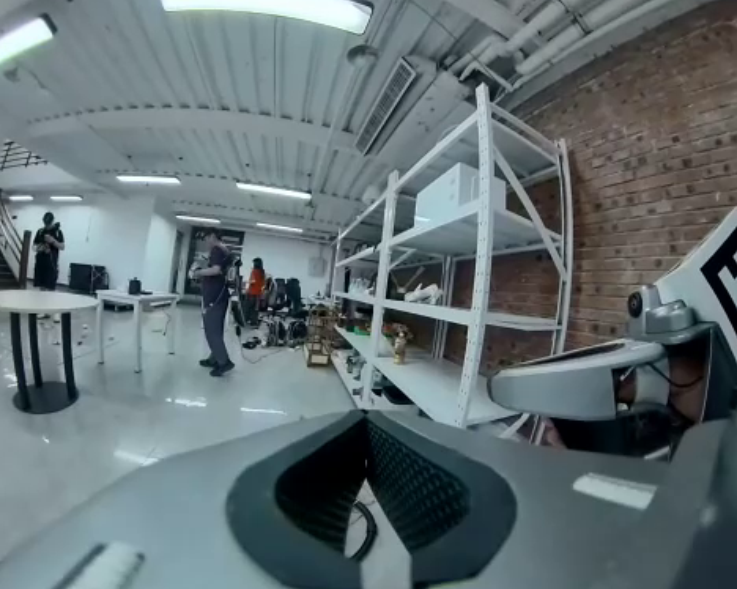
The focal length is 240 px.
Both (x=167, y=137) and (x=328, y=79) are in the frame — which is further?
(x=167, y=137)

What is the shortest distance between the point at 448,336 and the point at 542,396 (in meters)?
1.887

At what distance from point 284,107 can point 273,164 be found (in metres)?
1.411

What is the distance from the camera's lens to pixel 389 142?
7.077ft

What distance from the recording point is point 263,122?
2.173 meters

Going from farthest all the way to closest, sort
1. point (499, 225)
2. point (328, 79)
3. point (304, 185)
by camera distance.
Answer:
point (304, 185)
point (328, 79)
point (499, 225)

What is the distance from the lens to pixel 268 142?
2.768 meters

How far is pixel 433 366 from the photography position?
63.37 inches

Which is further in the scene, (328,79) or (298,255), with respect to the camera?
(298,255)

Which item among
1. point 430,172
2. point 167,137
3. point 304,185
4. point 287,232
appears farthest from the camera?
point 287,232

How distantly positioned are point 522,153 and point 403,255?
1.011 metres

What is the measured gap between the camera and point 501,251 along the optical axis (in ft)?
4.592

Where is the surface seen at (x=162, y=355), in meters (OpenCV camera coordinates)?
(-2.504, 0.738, 2.316)

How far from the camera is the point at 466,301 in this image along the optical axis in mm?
1750

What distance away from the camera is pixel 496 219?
91.9cm

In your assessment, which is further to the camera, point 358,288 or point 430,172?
point 358,288

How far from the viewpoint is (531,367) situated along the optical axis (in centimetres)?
12.6

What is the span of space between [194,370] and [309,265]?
3.989 m

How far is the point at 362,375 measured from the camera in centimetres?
217.8

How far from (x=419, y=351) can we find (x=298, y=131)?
266.0 centimetres

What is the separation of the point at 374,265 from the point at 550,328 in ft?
7.638

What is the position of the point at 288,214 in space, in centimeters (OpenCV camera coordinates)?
(-194.9, -196.3, 552.7)

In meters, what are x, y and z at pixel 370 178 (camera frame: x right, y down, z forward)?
(0.042, -1.914, 3.705)
